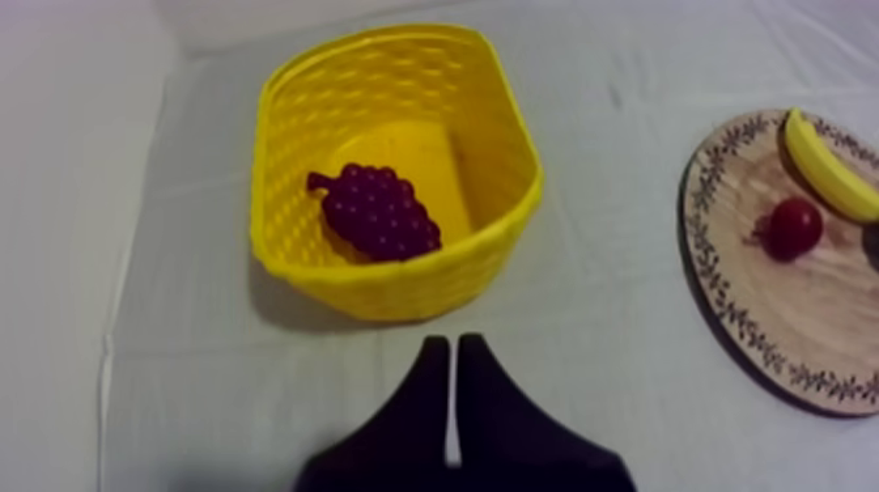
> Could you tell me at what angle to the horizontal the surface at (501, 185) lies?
78 deg
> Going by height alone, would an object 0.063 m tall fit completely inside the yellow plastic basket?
yes
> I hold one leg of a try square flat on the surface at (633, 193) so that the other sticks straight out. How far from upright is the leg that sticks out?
0 deg
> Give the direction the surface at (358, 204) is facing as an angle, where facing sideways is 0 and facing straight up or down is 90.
85 deg
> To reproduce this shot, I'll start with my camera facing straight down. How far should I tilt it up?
30 deg
